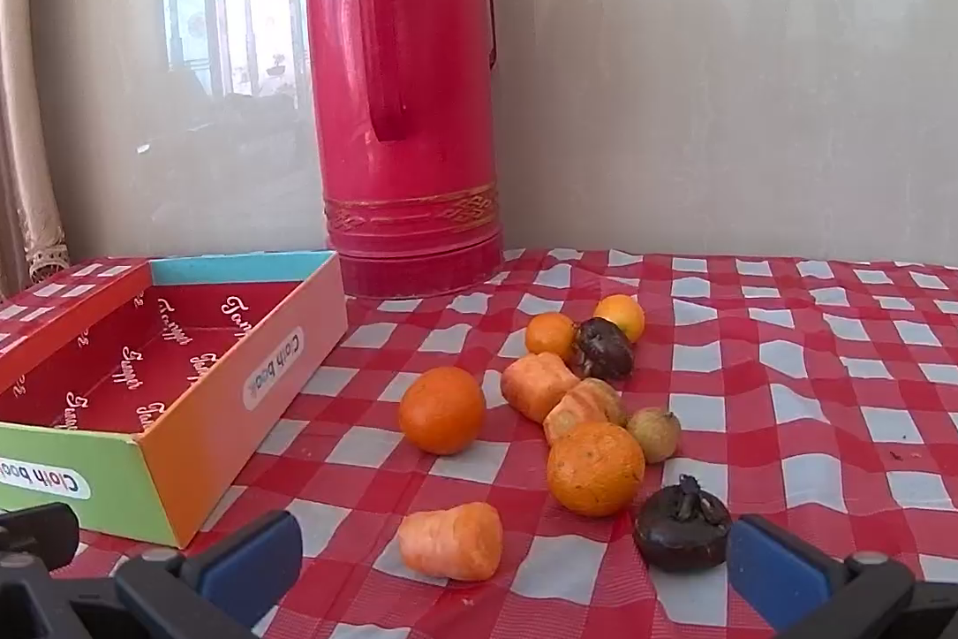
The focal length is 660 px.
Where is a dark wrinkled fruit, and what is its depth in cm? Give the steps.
Pixel: (682, 526)
Opposite edges: (676, 571), (689, 475)
Apparent span = sqrt((689 - 676)**2 + (571 - 475)**2) = 97 px
Physical span ~ 3.5 cm
Distance from the camera = focal length * physical span / apparent span = 660 * 3.5 / 97 = 23.8 cm
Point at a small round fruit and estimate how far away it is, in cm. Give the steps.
Pixel: (442, 406)
Opposite edges: (412, 442), (474, 380)
Apparent span = sqrt((474 - 412)**2 + (442 - 380)**2) = 88 px
Physical span ~ 4.0 cm
Distance from the camera = focal length * physical span / apparent span = 660 * 4.0 / 88 = 30.0 cm
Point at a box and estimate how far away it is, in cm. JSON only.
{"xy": [133, 406], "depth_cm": 35.8}
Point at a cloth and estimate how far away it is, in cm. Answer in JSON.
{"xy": [953, 422], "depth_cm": 30.1}
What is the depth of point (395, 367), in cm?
39.4
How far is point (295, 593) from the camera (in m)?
0.227
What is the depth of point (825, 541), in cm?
23.1
